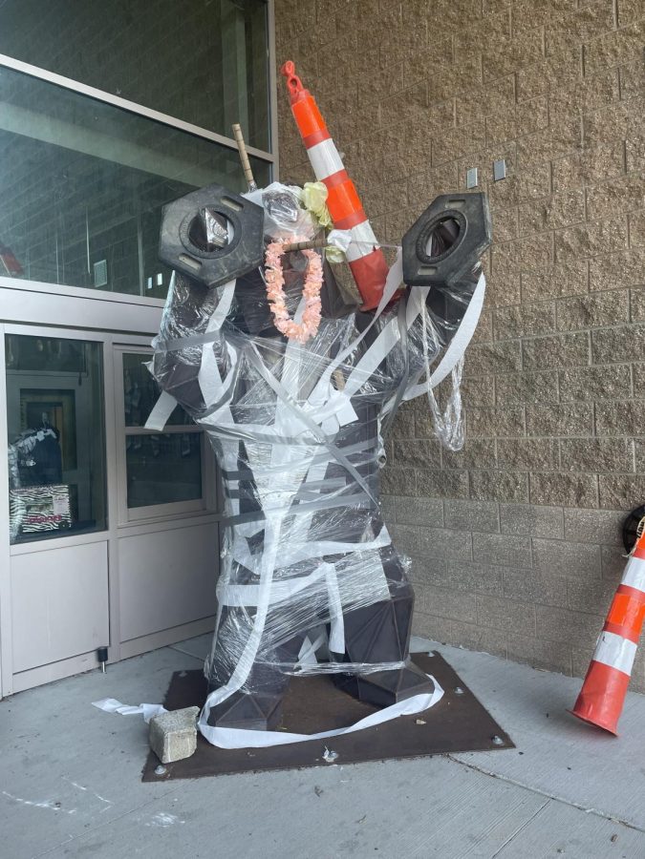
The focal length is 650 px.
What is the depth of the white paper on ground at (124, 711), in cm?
281.6
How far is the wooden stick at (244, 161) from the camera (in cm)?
257.3
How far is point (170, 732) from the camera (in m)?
2.357
